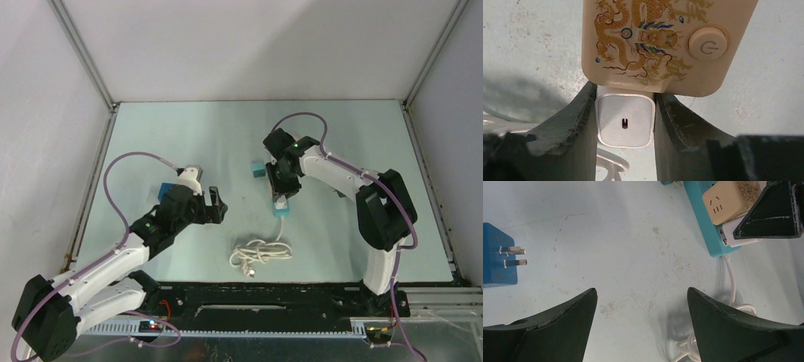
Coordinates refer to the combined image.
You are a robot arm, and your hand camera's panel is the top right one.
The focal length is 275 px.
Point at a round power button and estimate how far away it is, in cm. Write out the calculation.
Location: (708, 43)
Edge pixels: (689, 43), (726, 43)
Size in pixels = 726 − 689 = 37 px
Actual size ≈ 1.2 cm
Distance from the camera = focal length × actual size ÷ size in pixels = 275 × 1.2 ÷ 37 = 8.9 cm
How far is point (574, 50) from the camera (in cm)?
21.9
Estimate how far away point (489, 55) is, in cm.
23.4
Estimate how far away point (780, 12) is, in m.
0.178
